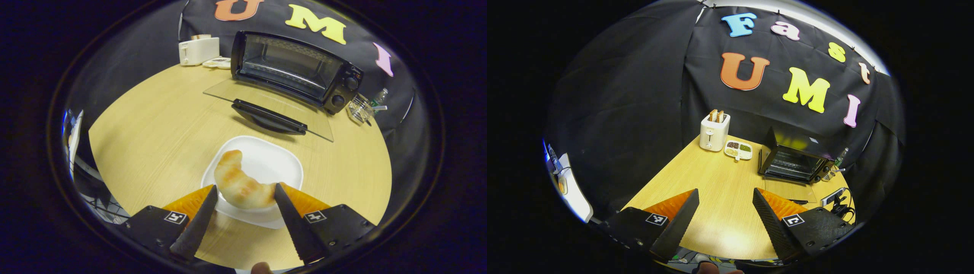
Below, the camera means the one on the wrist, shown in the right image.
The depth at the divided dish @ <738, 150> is 26.0 inches.
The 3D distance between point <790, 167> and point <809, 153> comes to 5.8 inches.
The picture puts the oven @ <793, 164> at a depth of 22.4 inches.
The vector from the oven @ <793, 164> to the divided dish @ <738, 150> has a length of 12.4 inches.
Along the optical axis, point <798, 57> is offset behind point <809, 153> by 4.1 inches.
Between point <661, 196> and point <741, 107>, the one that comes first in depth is point <661, 196>.
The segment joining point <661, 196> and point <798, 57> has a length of 43.9 inches.
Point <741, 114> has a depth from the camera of 31.7 inches.
